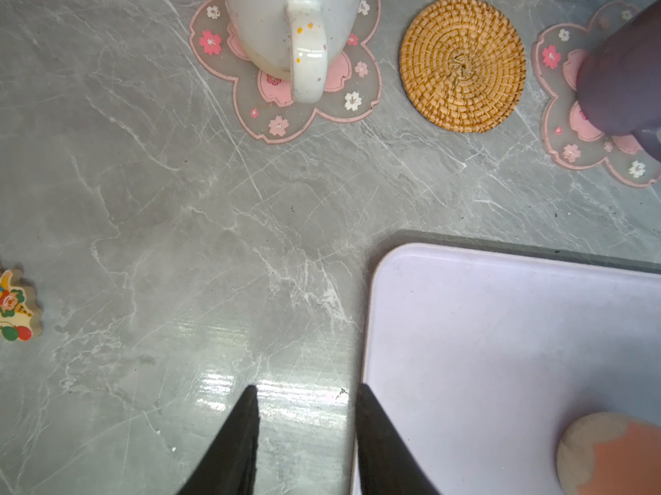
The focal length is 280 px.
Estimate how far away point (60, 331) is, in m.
0.200
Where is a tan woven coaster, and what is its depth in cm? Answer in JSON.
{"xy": [462, 50], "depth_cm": 23.0}
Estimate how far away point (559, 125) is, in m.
0.238
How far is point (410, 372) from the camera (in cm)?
21.6
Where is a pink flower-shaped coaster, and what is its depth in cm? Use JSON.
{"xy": [274, 119], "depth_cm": 21.7}
